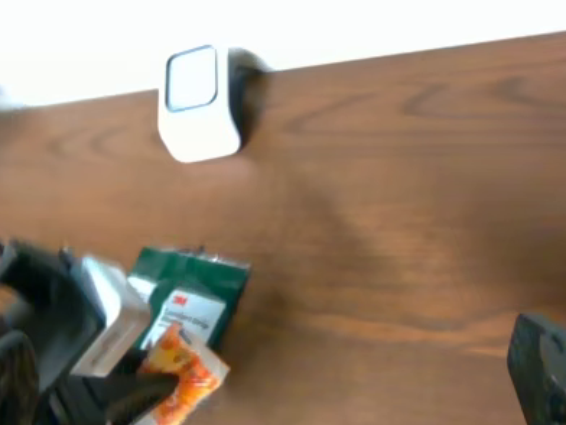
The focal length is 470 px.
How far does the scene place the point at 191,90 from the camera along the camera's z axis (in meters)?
0.533

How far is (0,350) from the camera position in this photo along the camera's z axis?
0.083m

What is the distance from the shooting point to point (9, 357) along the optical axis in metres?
0.085

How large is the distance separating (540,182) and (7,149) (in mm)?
749

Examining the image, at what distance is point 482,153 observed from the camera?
0.448 m

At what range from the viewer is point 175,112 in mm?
530

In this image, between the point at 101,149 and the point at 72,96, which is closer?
the point at 101,149

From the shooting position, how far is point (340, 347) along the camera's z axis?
1.278 ft

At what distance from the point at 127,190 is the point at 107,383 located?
1.227ft

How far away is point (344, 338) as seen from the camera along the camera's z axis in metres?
0.393

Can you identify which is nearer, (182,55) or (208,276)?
(208,276)

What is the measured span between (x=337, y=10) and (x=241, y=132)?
7.01 inches

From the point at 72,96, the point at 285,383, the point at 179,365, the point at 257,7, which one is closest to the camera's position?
the point at 179,365

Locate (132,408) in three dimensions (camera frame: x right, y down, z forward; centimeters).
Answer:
(-8.1, 10.5, 25.1)

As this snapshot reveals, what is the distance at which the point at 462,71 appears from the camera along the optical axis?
1.677 feet

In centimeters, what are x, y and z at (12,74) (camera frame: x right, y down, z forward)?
(-44.0, -22.4, 72.8)

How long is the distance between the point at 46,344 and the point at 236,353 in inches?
9.25

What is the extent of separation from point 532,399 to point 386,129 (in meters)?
0.434

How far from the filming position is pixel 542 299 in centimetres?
36.2

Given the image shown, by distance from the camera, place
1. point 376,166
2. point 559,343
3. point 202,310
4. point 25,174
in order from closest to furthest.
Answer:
point 559,343 < point 202,310 < point 376,166 < point 25,174

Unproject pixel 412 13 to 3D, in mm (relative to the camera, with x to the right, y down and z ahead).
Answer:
(141, -217, 507)

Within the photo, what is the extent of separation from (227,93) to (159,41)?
6.78 inches

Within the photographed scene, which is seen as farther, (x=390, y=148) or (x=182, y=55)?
(x=182, y=55)
